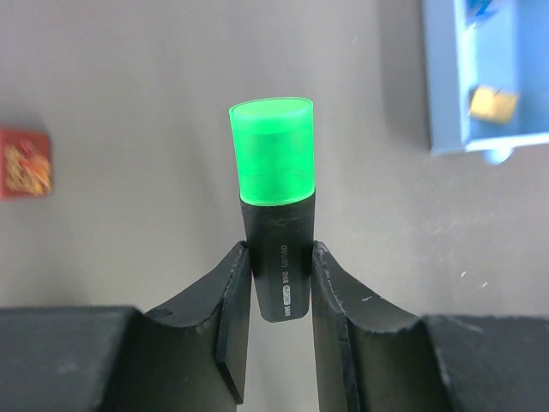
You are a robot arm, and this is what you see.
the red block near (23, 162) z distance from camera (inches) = 10.8
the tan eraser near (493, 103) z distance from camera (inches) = 10.3
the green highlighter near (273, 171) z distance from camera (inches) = 4.3
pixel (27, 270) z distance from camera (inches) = 12.6
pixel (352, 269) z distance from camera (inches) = 11.9
